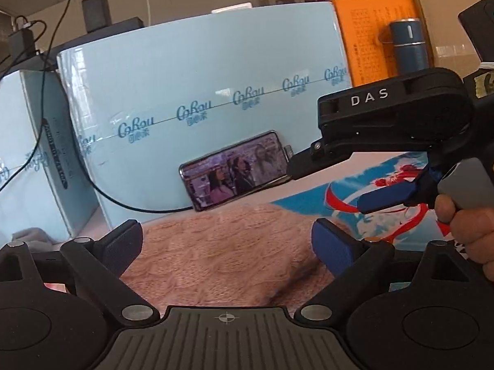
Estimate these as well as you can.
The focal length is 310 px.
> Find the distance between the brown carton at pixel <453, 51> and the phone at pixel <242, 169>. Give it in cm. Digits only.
50.0
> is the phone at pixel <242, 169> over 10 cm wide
No
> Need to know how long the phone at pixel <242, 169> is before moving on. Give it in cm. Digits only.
16.4
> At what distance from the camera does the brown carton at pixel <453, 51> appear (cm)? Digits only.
47.8
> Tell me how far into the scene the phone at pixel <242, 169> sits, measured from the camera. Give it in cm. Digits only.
45.3
